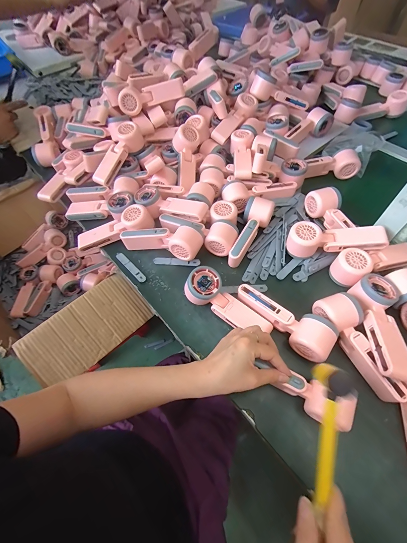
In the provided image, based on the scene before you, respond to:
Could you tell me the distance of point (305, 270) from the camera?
0.47 m

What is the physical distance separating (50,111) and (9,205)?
32.4 centimetres

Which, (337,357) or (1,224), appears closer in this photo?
(337,357)

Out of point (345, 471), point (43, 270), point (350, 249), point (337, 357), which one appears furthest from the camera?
point (43, 270)

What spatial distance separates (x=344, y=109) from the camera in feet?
2.29

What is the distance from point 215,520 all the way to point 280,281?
0.42 meters

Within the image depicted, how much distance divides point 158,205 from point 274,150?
32.7cm

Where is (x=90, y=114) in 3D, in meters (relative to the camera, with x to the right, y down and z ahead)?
(-0.300, -0.418, 0.647)

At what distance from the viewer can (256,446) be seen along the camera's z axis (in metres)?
0.89

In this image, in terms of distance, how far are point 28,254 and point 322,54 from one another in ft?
3.81

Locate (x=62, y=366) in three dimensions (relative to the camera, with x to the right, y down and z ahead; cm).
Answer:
(-29.1, 19.6, 50.2)

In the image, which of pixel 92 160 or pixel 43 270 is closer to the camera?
pixel 92 160

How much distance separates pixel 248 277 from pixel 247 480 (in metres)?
0.82

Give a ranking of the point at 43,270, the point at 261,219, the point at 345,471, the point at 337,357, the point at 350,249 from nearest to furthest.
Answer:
the point at 345,471 < the point at 337,357 < the point at 350,249 < the point at 261,219 < the point at 43,270

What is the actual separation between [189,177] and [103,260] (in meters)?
0.41

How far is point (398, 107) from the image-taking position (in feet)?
2.35

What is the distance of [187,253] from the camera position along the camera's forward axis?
47.2cm

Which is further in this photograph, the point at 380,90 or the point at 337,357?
the point at 380,90

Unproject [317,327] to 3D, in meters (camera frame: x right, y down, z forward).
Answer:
(0.177, 0.087, 0.379)

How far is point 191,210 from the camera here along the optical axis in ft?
1.64

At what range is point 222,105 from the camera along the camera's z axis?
0.58 meters

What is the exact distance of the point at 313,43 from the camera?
2.527ft

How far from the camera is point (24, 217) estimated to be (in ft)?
2.81
